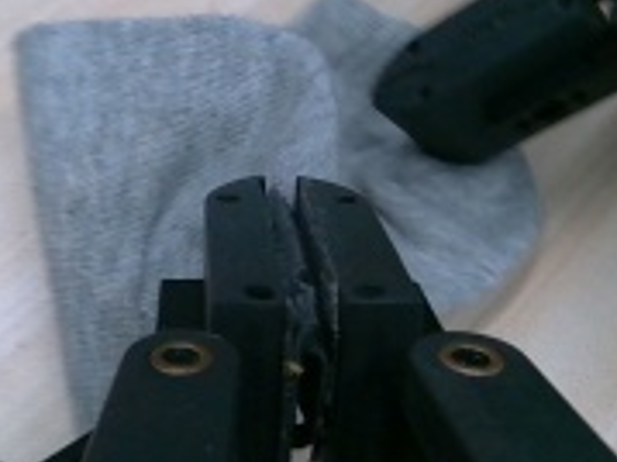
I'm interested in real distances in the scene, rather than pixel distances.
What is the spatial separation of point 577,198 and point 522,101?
0.114 ft

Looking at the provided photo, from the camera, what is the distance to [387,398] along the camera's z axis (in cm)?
7.5

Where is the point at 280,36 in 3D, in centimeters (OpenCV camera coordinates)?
(-0.6, -3.9, 14.8)

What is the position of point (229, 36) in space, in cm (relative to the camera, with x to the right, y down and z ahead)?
(-1.6, -3.8, 14.5)

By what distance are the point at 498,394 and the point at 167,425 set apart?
2.7cm

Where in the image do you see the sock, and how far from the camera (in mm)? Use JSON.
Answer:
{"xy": [177, 139], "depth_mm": 136}

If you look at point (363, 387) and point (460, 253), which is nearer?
point (363, 387)

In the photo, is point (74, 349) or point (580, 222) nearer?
point (74, 349)

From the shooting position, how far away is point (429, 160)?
0.149m

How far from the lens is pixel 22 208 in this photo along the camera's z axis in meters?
0.143

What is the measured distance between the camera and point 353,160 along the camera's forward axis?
15.1 centimetres

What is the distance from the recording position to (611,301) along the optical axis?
5.89 inches

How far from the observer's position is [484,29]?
0.133m

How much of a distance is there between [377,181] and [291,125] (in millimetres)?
20

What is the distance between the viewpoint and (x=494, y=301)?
0.141 meters

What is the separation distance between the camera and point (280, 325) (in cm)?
7.4

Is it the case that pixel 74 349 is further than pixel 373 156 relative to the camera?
No

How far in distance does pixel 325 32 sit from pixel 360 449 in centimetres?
11.1
